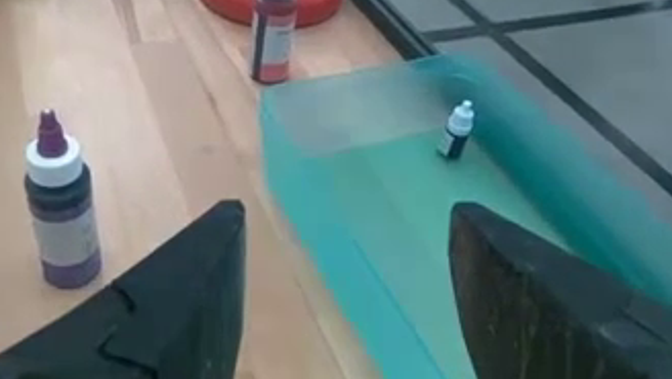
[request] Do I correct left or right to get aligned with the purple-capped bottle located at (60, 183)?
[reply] Left.
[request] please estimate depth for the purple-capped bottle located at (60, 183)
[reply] 34.4 cm.
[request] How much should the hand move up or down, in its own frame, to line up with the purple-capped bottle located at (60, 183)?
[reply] Down: 9.0 cm.
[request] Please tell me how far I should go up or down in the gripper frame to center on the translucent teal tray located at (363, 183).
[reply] Down: 15.1 cm.
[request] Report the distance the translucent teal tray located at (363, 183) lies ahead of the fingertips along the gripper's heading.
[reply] 34.9 cm.
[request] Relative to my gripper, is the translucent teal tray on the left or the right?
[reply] Right.
